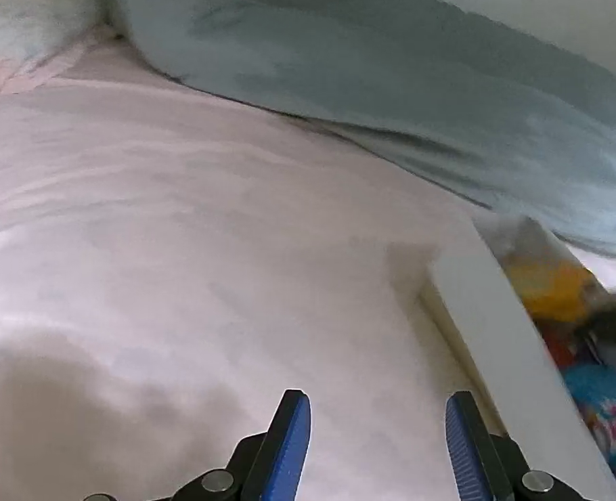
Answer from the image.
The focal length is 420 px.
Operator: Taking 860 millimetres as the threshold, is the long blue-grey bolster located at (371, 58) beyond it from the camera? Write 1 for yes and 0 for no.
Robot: 0
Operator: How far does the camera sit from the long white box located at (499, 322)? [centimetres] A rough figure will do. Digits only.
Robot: 27
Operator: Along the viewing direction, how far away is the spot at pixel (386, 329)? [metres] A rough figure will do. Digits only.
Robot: 0.34
